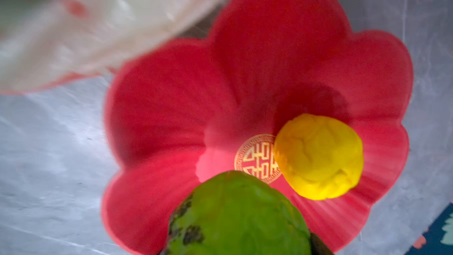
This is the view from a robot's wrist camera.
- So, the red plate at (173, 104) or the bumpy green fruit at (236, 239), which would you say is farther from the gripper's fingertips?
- The red plate
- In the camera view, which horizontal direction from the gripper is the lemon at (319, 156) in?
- Right
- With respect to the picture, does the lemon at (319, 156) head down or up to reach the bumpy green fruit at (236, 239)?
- Down
